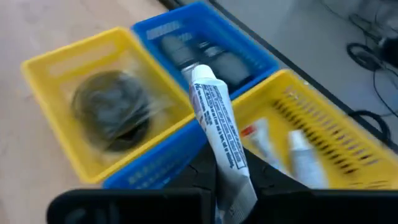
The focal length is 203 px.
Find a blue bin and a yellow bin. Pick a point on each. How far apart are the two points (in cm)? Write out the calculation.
Blue bin: at (199, 49), depth ≈ 27.5 cm
Yellow bin: at (55, 97), depth ≈ 21.2 cm
Offset in the image plane ≈ 16.8 cm
Depth offset = 27.5 - 21.2 = 6.3 cm
Distance = sqrt(offset in the image plane^2 + depth offset^2) = sqrt(16.8^2 + 6.3^2) = 17.9 cm
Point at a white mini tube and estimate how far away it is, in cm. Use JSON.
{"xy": [214, 118], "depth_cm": 7.7}
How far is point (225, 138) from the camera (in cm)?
7.5
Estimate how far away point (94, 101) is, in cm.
21.4
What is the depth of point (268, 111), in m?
0.26
